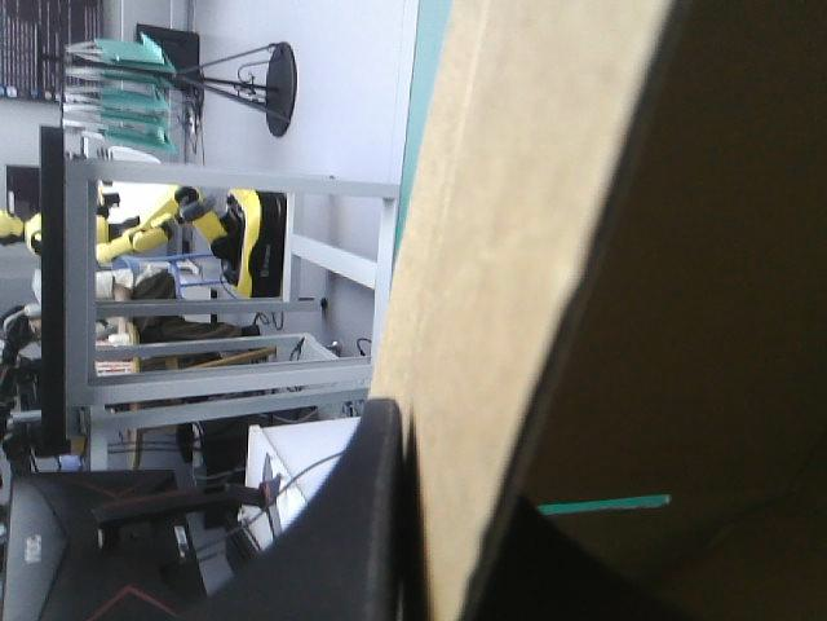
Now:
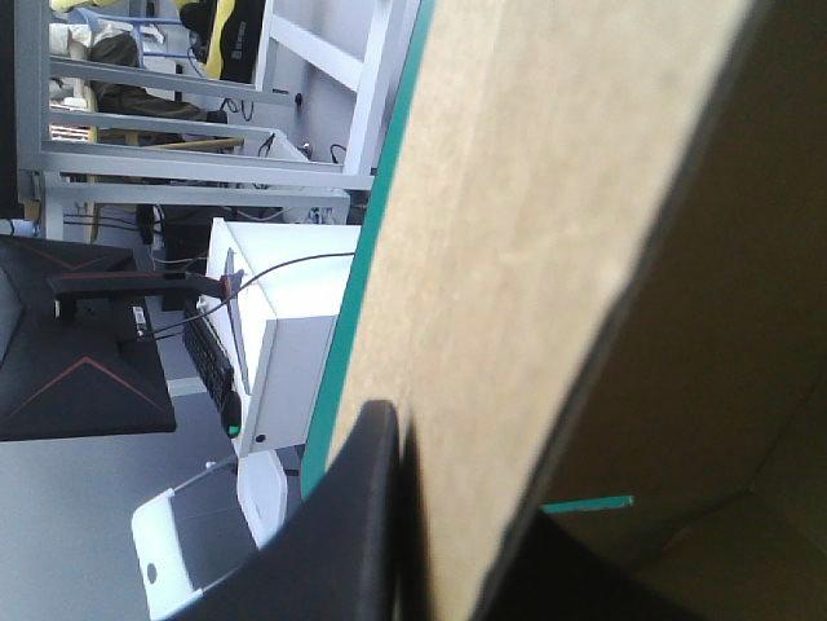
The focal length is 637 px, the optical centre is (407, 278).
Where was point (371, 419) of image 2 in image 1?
on the gripper
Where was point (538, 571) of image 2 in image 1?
on the gripper
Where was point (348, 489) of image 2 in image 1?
on the gripper
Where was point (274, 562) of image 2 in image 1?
on the gripper
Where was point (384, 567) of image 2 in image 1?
on the gripper
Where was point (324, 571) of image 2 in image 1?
on the gripper
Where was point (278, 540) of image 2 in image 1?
on the gripper
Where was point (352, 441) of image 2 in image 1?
on the gripper
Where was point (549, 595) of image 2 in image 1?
on the gripper
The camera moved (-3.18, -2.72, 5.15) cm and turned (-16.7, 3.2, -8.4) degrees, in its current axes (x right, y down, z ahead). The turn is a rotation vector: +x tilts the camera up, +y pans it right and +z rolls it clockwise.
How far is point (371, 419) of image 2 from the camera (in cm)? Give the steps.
In image 1: it moves with the camera, so can't triangulate
Estimated depth ≈ 10.6 cm
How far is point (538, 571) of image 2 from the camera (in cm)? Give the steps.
In image 1: it moves with the camera, so can't triangulate
Estimated depth ≈ 6.6 cm
